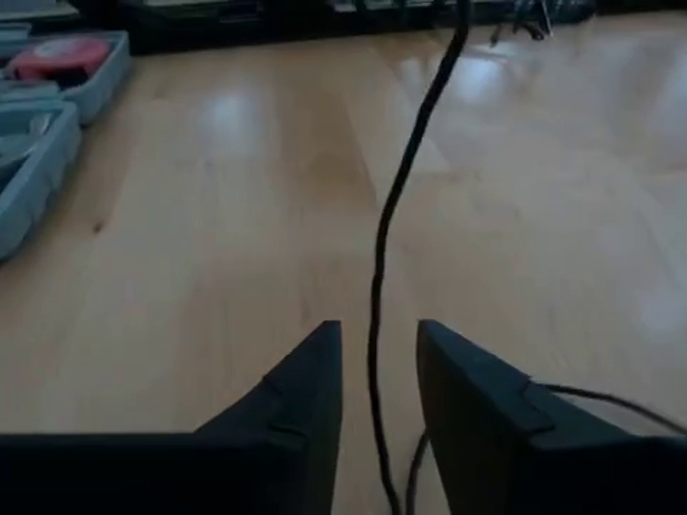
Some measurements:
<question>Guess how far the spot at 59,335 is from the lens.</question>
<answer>approx. 6.7in</answer>
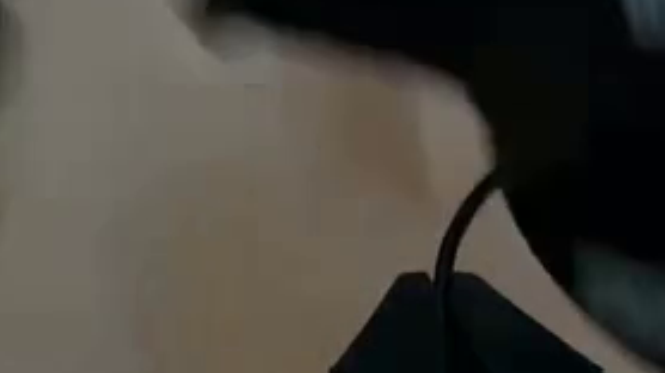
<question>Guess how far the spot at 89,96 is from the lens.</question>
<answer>approx. 10.1in</answer>
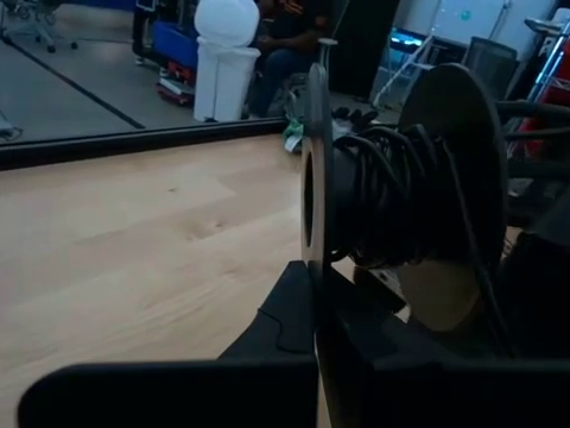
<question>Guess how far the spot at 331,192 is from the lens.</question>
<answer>approx. 3.5in</answer>
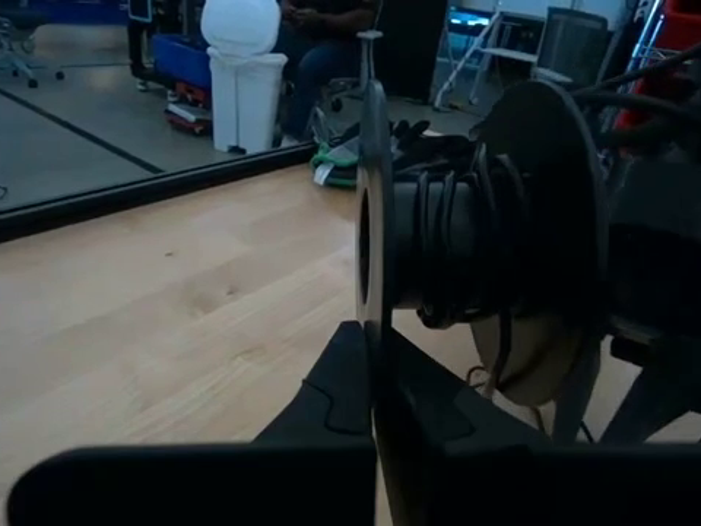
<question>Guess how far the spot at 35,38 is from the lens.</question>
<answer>approx. 150.2in</answer>
